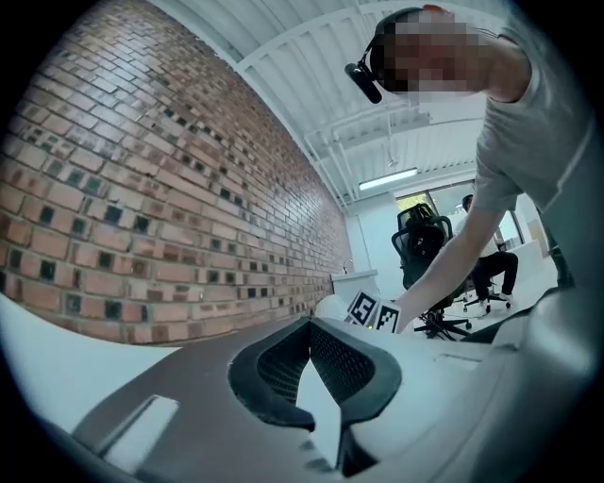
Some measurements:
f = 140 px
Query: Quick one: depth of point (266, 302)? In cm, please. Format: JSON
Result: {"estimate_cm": 64.5}
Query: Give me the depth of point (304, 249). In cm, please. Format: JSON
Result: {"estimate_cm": 113.1}
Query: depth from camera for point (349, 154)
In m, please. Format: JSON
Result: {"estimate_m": 2.223}
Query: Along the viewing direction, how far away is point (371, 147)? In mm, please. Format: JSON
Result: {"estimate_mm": 2069}
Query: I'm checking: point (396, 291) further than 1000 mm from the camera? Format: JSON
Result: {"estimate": true}
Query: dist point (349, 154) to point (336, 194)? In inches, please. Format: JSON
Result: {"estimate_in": 36.6}
